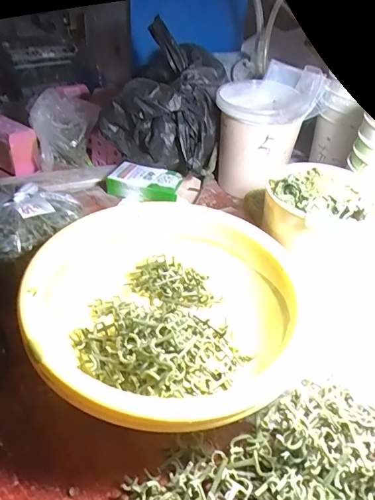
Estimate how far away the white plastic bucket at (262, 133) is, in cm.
58.1
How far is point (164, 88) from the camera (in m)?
0.518
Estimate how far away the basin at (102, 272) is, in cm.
35.2
